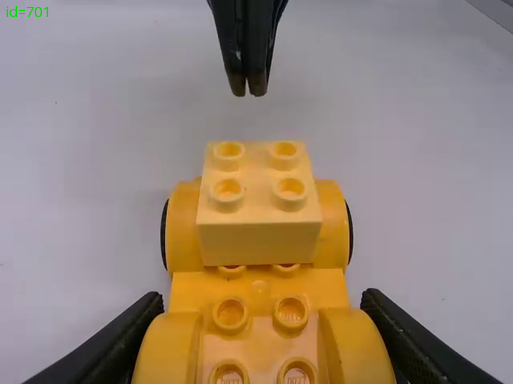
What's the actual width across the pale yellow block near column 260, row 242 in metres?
0.033 m
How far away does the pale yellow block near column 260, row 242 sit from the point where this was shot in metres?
0.085 m
